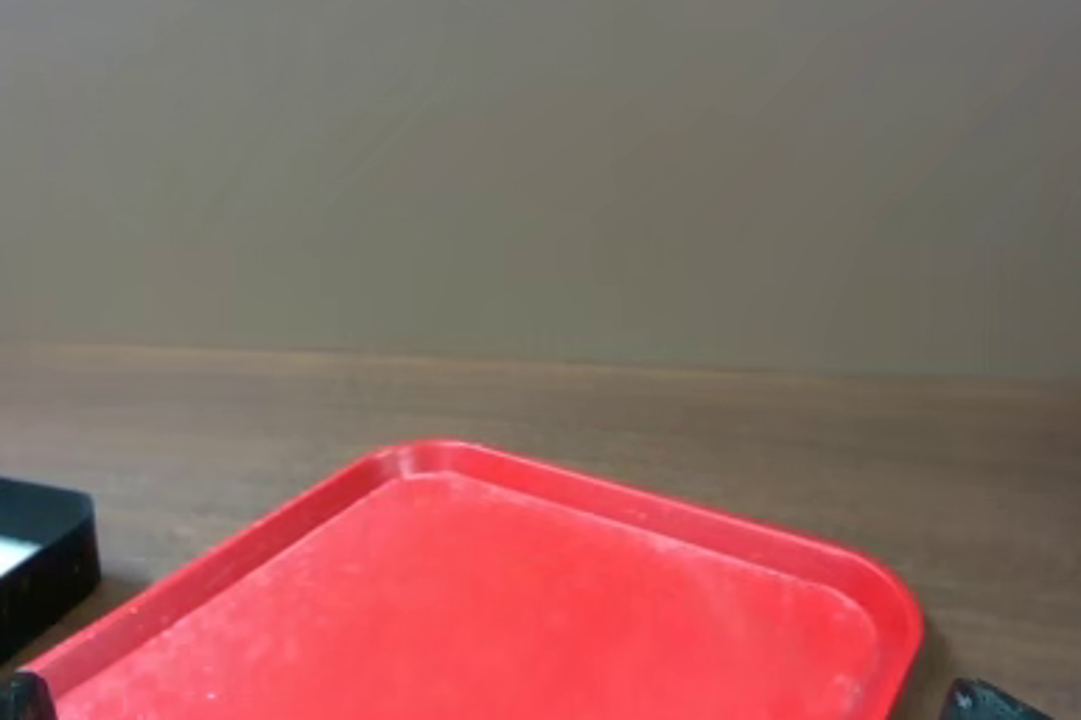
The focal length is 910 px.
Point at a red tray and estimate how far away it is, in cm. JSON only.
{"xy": [513, 679], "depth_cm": 36.3}
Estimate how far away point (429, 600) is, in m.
0.41
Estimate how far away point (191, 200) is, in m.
0.70
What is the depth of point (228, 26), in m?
0.63
